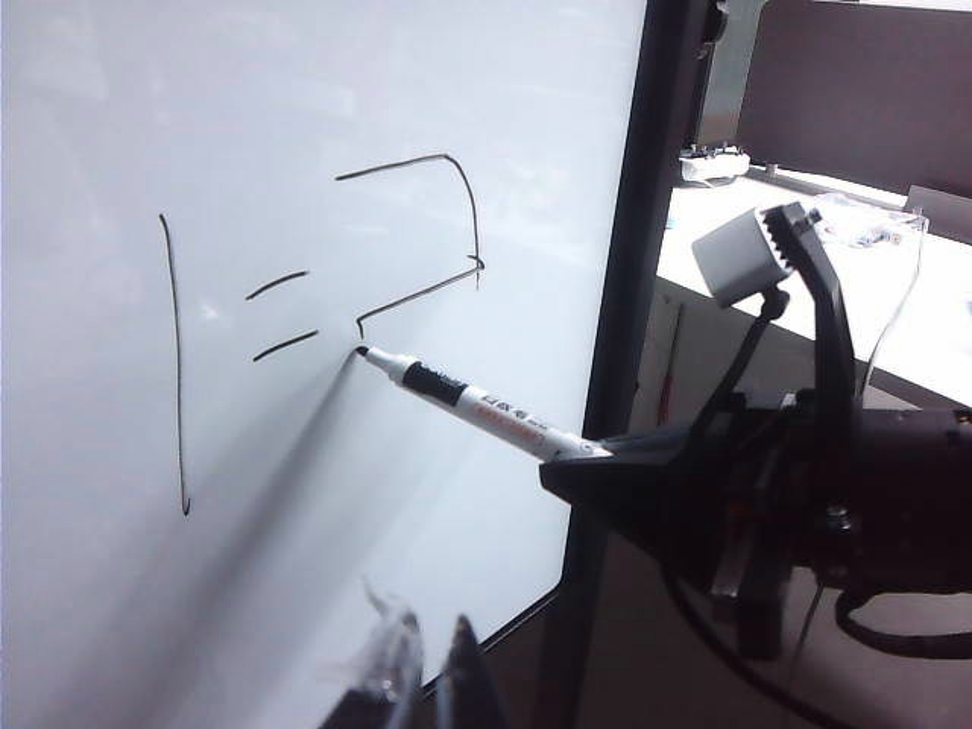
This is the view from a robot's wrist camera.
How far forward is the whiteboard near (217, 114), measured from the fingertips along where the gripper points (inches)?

7.3 inches

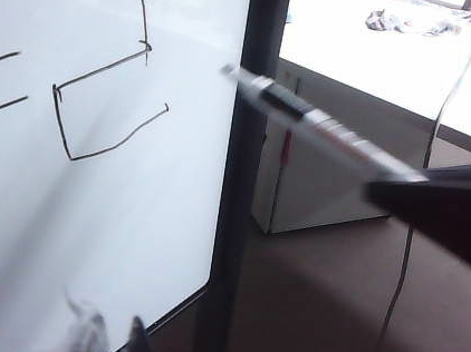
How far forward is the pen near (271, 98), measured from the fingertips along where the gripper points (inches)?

7.9 inches

